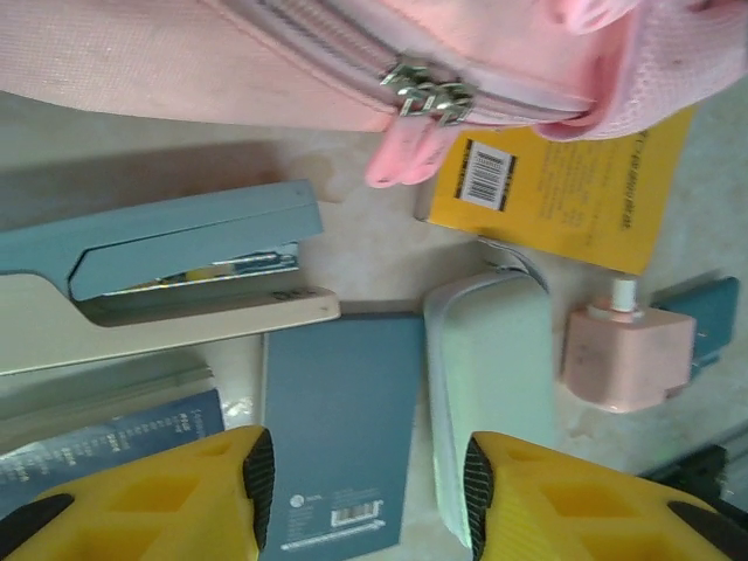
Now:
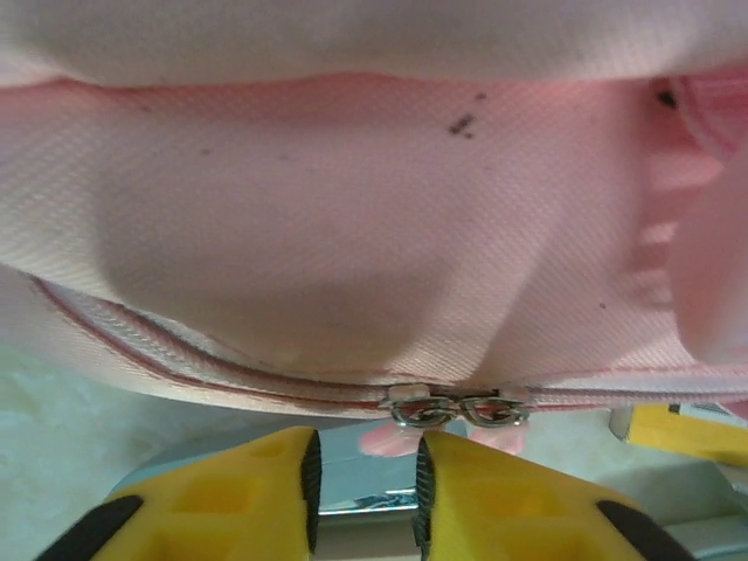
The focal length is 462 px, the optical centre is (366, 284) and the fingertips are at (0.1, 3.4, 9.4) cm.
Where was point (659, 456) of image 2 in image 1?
[446, 235]
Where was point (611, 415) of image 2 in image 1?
[417, 198]
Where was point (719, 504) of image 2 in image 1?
[479, 269]
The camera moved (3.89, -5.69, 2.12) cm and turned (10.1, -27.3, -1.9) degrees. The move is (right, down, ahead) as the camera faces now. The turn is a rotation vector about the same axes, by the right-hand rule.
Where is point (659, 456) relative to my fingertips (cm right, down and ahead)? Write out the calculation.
Match in image 1: (446, 235)
Lens distortion: small
Corrected for the turn = (446, 235) rotated by (-10.1, 27.3, 1.9) degrees = (716, 324)
Shift in y = 324 - 456 = -132 px
Pixels from centre = 324 - 284 = 40 px
Depth = (focal length * move down - pixels from centre * move ahead) / shift = (462 * (-5.69) - 40 * 2.12) / (-132) = (-2628.78 - 84.8) / (-132) = -2713.58 / (-132) = 20.6 cm
Right of the camera ≈ 13.3 cm
Down from the camera ≈ 7.8 cm
From the fingertips = (right, down, depth) - fingertips = (13.3, 7.8, 20.6) - (0.1, 3.4, 9.4) = (13.2, 4.4, 11.2) cm
Would the fingertips close on that exact spot? no
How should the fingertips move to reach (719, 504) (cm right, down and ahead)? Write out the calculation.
Match in image 1: (479, 269)
Lens distortion: small
Corrected for the turn = (479, 269) rotated by (-10.1, 27.3, 1.9) degrees = (772, 370)
Shift in y = 370 - 504 = -134 px
Pixels from centre = 370 - 284 = 86 px
Depth = (focal length * move down - pixels from centre * move ahead) / shift = (462 * (-5.69) - 86 * 2.12) / (-134) = (-2628.78 - 182.32) / (-134) = -2811.1 / (-134) = 21.0 cm
Right of the camera ≈ 16.3 cm
Down from the camera ≈ 10.1 cm
From the fingertips = (right, down, depth) - fingertips = (16.3, 10.1, 21.0) - (0.1, 3.4, 9.4) = (16.2, 6.7, 11.6) cm
Would the fingertips close on that exact spot? no
